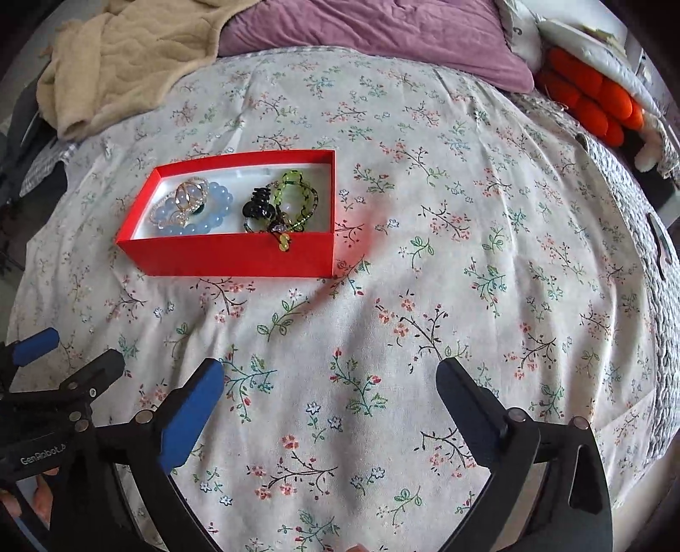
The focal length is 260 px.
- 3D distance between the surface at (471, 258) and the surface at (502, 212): 3 in
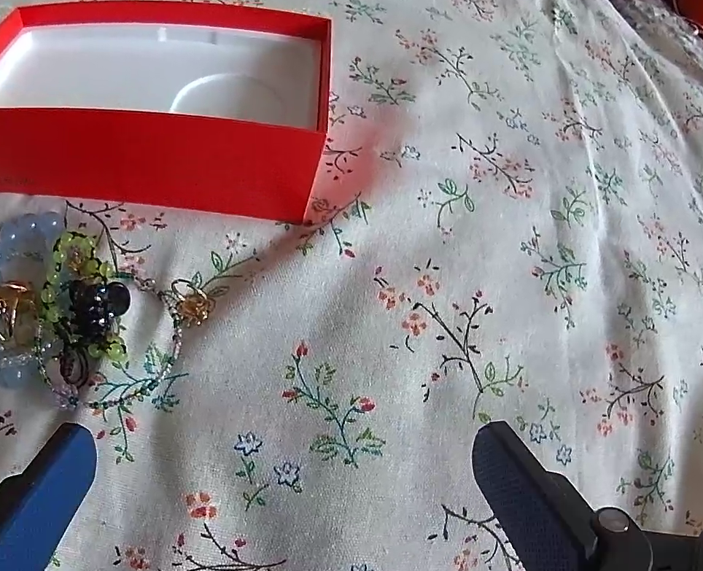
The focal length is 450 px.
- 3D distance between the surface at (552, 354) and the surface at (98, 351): 8 in
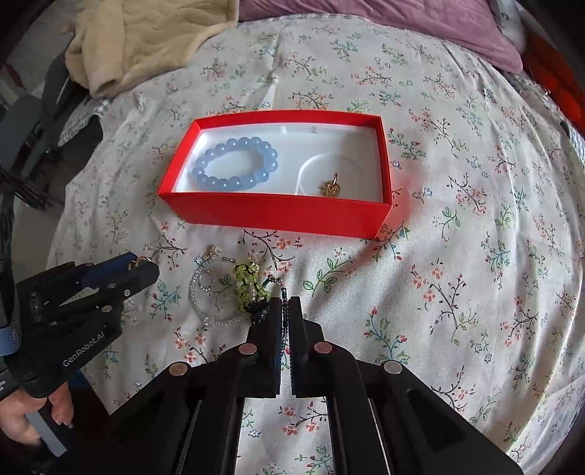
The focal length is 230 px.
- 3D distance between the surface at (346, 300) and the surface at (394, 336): 2 in
